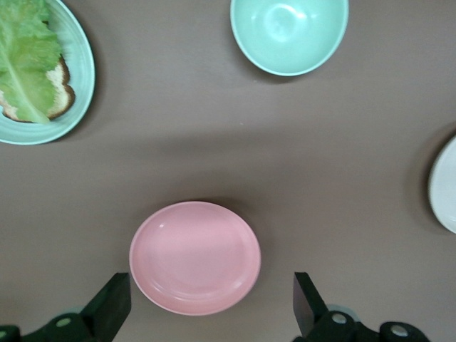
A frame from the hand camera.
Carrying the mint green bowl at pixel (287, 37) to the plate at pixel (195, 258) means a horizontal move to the left in the frame.
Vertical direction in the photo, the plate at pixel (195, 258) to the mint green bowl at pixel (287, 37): up.
